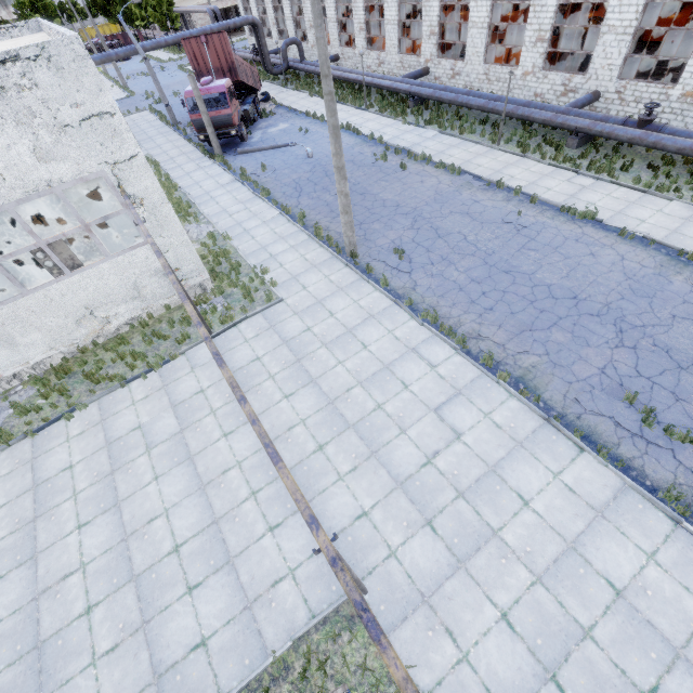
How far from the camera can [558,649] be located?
242 inches

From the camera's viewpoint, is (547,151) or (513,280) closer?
(513,280)

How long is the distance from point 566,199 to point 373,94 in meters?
21.3

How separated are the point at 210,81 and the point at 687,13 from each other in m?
33.4

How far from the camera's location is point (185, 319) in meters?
12.8

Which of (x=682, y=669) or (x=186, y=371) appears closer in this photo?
(x=682, y=669)

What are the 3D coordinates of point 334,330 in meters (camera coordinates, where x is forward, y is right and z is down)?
(11.92, -0.43, -0.54)

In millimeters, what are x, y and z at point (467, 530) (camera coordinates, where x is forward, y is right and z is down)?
(7523, 2621, 3985)

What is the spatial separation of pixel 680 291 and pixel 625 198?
589 centimetres

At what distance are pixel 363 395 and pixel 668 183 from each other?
16504 millimetres

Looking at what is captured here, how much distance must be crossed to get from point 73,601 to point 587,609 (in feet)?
34.8

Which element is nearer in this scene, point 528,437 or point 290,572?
point 290,572

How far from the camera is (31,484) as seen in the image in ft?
31.7

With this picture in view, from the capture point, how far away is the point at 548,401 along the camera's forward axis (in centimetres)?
920

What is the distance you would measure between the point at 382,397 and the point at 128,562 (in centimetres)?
730

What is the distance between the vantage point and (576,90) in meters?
20.3

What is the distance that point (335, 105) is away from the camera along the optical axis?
10531 millimetres

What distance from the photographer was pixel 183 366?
11789 mm

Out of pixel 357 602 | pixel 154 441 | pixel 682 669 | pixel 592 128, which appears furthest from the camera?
pixel 592 128

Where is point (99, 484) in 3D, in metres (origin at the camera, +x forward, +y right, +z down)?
(9.39, -6.71, 3.74)

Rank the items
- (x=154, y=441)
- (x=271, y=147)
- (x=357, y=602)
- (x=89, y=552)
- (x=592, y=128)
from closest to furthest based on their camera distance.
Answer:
1. (x=357, y=602)
2. (x=89, y=552)
3. (x=154, y=441)
4. (x=592, y=128)
5. (x=271, y=147)

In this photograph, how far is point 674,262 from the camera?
11836 mm

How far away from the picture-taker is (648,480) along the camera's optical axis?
7672mm
